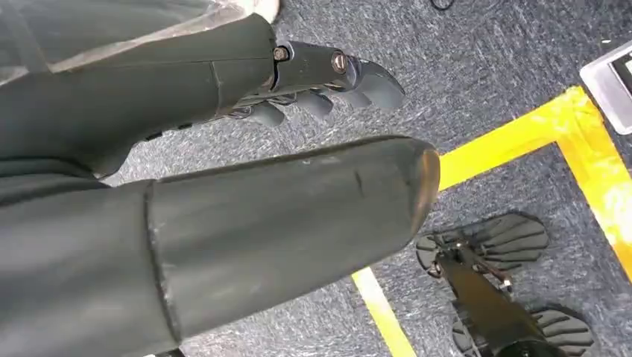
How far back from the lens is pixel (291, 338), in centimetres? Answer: 96
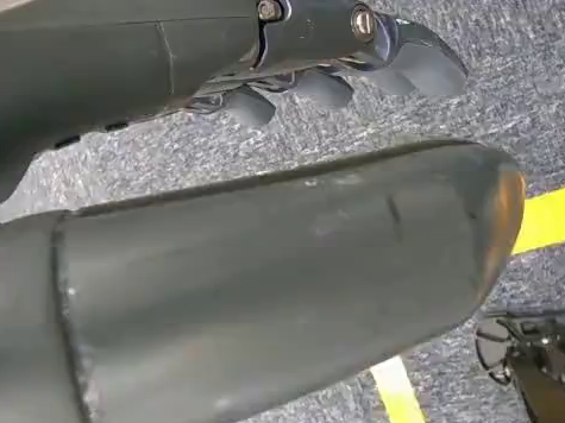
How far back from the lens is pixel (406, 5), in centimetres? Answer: 64
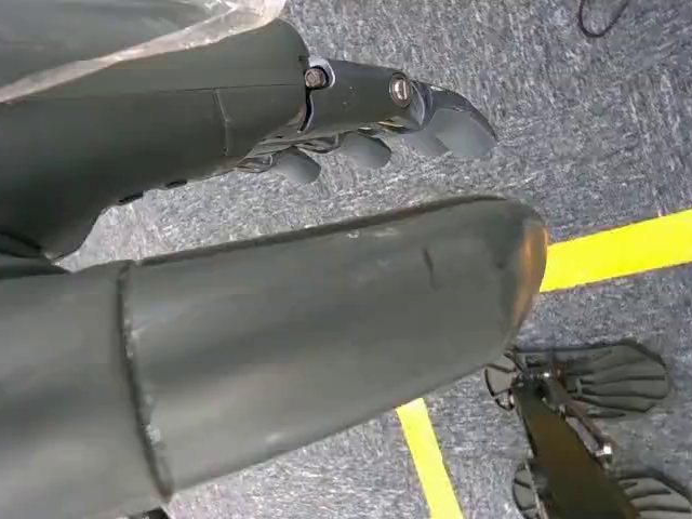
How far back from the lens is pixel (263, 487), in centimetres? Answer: 108
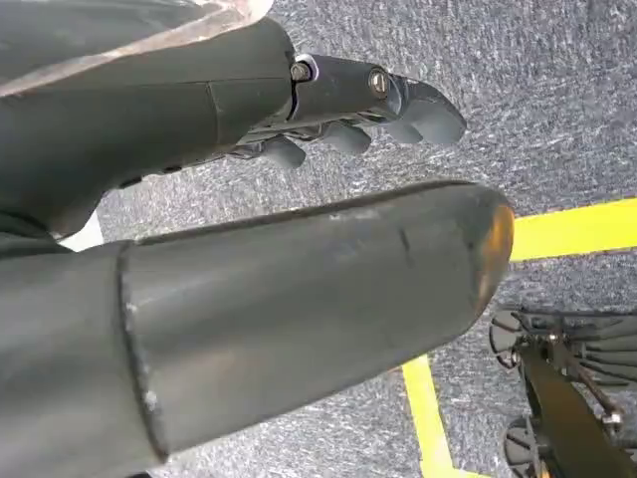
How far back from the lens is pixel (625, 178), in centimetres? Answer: 49
